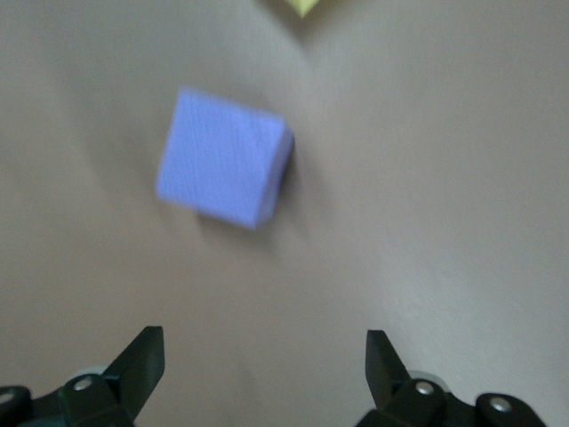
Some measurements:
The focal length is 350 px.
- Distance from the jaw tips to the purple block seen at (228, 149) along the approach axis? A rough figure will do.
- 3 centimeters
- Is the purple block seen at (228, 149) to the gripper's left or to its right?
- left
